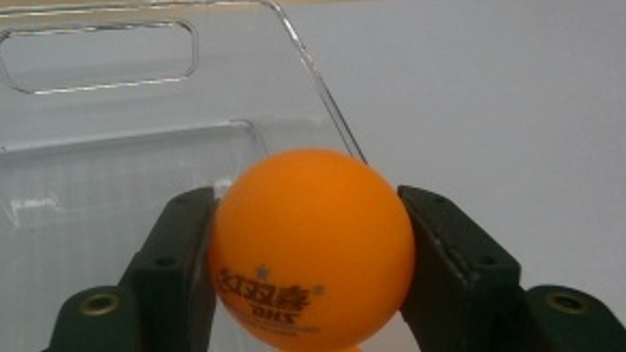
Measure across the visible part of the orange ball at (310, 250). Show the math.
Physical size ≈ 3.4 cm
Endpoints: (310, 150), (310, 350)
Size in pixels = 350 − 150 = 200 px
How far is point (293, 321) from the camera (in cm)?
7.7
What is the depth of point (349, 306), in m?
0.075
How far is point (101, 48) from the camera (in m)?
0.292
